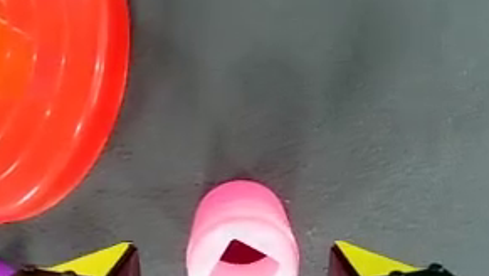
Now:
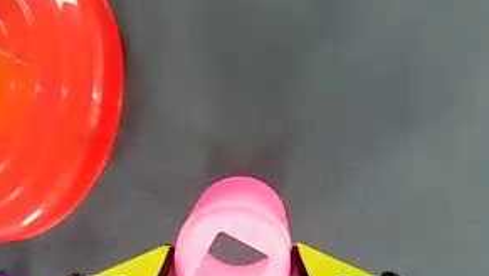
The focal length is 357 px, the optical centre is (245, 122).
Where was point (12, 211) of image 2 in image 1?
[7, 190]
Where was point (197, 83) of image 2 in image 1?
[210, 55]
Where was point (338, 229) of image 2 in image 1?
[357, 218]
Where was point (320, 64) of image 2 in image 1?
[343, 39]
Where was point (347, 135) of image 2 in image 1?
[370, 116]
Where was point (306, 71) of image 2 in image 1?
[328, 46]
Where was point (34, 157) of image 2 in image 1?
[30, 132]
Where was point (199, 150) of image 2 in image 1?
[210, 128]
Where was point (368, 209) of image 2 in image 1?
[390, 197]
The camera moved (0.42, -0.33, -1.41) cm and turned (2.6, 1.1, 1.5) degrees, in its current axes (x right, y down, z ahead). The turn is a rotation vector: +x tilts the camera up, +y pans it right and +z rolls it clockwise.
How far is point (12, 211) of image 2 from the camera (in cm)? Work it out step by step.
Same point in image 1: (7, 190)
Lens distortion: too large to triangulate
Depth ≈ 14.0 cm
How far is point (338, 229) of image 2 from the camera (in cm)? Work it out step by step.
Same point in image 1: (357, 218)
Lens distortion: too large to triangulate
Depth ≈ 17.1 cm
